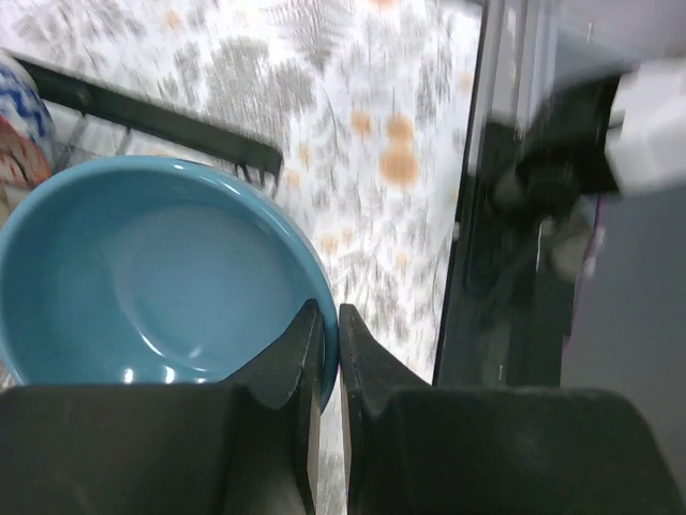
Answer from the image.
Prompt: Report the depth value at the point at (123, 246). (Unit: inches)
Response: 6.1

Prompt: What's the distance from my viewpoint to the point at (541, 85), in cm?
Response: 47.2

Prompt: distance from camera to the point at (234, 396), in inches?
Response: 1.5

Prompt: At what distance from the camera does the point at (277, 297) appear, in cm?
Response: 16.4

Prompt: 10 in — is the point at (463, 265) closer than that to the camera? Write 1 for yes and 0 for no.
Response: 0

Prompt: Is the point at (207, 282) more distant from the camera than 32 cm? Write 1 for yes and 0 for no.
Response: 0

